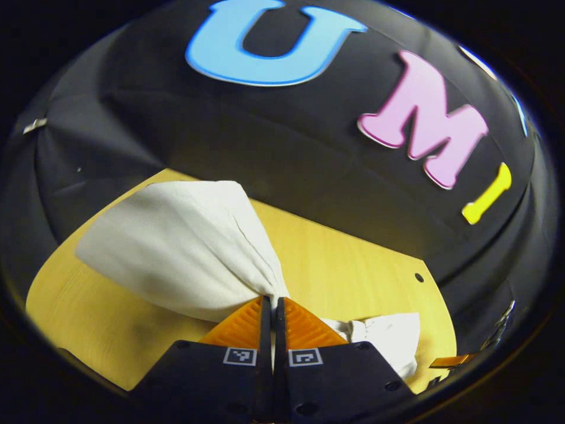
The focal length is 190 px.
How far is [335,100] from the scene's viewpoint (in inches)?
10.22

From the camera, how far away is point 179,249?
0.412ft

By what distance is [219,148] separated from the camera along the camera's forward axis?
0.391m

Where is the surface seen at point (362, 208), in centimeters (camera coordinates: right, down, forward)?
(21.0, -1.2, 46.5)

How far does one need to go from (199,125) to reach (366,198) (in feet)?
1.419

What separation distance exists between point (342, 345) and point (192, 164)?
0.524m

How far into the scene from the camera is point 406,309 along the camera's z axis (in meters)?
0.354

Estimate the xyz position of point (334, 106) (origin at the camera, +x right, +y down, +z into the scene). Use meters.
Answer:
(0.091, -0.206, 0.268)

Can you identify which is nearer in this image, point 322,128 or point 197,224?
point 197,224

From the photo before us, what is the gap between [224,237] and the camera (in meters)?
0.134

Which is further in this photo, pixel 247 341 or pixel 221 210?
pixel 221 210

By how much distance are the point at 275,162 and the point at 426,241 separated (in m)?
0.599

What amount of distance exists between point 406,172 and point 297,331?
0.413 metres

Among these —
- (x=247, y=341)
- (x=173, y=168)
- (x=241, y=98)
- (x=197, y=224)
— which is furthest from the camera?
(x=173, y=168)

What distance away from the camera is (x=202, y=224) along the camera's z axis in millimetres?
130

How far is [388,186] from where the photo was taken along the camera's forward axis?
38.8 centimetres

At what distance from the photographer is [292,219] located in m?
0.550

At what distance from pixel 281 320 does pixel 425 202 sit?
500 millimetres

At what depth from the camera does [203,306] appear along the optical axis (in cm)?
11.9

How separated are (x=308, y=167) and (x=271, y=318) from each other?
351mm

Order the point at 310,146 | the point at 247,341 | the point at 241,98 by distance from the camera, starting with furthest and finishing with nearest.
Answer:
1. the point at 310,146
2. the point at 241,98
3. the point at 247,341

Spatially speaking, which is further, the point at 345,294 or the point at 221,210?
the point at 345,294

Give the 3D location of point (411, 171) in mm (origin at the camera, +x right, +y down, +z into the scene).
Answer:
(287, -104, 340)
